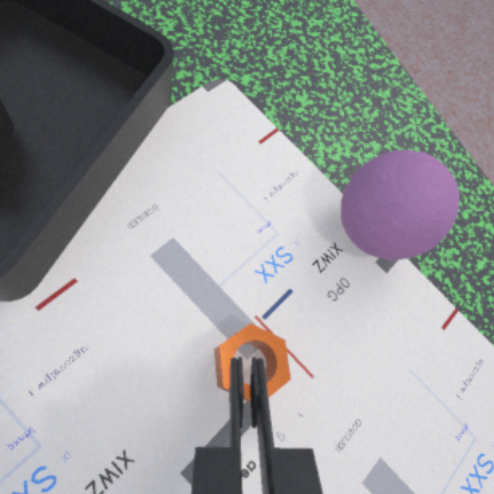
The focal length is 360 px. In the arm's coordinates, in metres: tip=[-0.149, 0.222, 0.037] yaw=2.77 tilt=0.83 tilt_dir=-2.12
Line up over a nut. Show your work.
Nut: at (268, 350)
Spot straight below the gripper: (233, 375)
Error right in the picture: about 0.015 m
Error up in the picture: about 0.011 m
Picture right, in the arm's axes = (cos(yaw), sin(yaw)) = (cos(2.77), sin(2.77)) = (-0.932, 0.363)
Picture up, in the arm's axes = (-sin(yaw), cos(yaw)) = (-0.363, -0.932)
Move = error right * picture right + error up * picture up = 0.015 * (-0.932, 0.363) + 0.011 * (-0.363, -0.932) = (-0.018, -0.005) m
Target = tip + move = (-0.149, 0.222) + (-0.018, -0.005) = (-0.167, 0.217) m
Distance to move = sqrt((-0.018)^2 + (-0.005)^2) = 0.019 m
Already lined up (within 0.02 m)? 0.019 < 0.02, so yes
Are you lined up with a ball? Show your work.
Ball: at (399, 205)
Spot straight below the gripper: (233, 375)
Error right in the picture: about 0.067 m
Error up in the picture: about 0.076 m
Picture right, in the arm's axes = (cos(yaw), sin(yaw)) = (cos(2.77), sin(2.77)) = (-0.932, 0.363)
Picture up, in the arm's axes = (-sin(yaw), cos(yaw)) = (-0.363, -0.932)
Move = error right * picture right + error up * picture up = 0.067 * (-0.932, 0.363) + 0.076 * (-0.363, -0.932) = (-0.090, -0.047) m
Target = tip + move = (-0.149, 0.222) + (-0.090, -0.047) = (-0.239, 0.175) m
Distance to move = sqrt((-0.090)^2 + (-0.047)^2) = 0.102 m
Lined up (within 0.02 m)? 0.102 >= 0.02, so no
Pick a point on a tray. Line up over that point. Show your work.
Tray: at (47, 94)
Spot straight below the gripper: (233, 375)
Error right in the picture: about -0.106 m
Error up in the picture: about 0.148 m
Picture right, in the arm's axes = (cos(yaw), sin(yaw)) = (cos(2.77), sin(2.77)) = (-0.932, 0.363)
Picture up, in the arm's axes = (-sin(yaw), cos(yaw)) = (-0.363, -0.932)
Move = error right * picture right + error up * picture up = -0.106 * (-0.932, 0.363) + 0.148 * (-0.363, -0.932) = (0.045, -0.176) m
Target = tip + move = (-0.149, 0.222) + (0.045, -0.176) = (-0.104, 0.046) m
Distance to move = sqrt(0.045^2 + (-0.176)^2) = 0.182 m
Already lined up (within 0.02 m)? 0.182 >= 0.02, so no
